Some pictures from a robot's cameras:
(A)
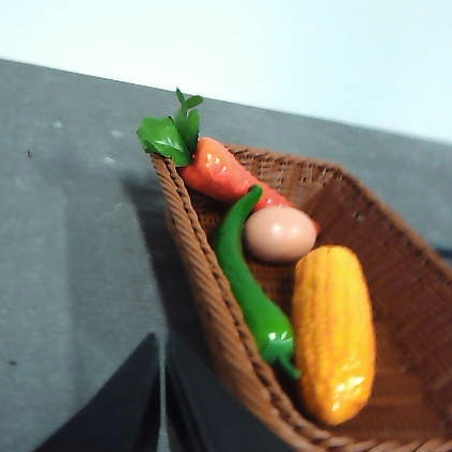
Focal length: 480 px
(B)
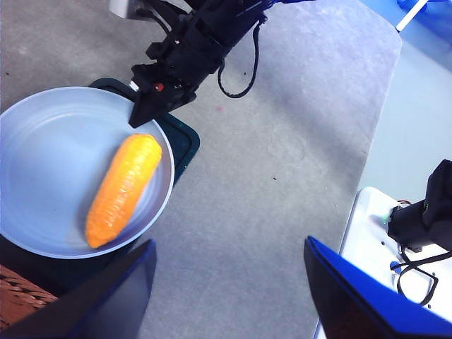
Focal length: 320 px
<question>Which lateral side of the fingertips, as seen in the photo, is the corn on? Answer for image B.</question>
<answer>left</answer>
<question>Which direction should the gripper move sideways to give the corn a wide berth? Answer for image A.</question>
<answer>left</answer>
